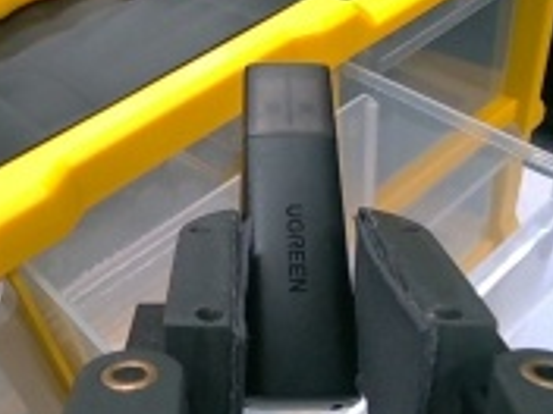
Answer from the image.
What distance is there between the point at 340,92 and the slim black stick marked UGREEN at 293,243?
Answer: 13.9 centimetres.
Out of the point at 193,186 and the organiser box at 32,189, which one is the farther away?
Answer: The point at 193,186.
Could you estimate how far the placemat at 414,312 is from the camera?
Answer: No placemat in view.
What's the camera depth reading for the point at 491,186?
Answer: 20.1 centimetres.
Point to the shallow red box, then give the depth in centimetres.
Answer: Not visible.
Need depth of the point at 32,167 from the camera.
Answer: 16.1 centimetres.
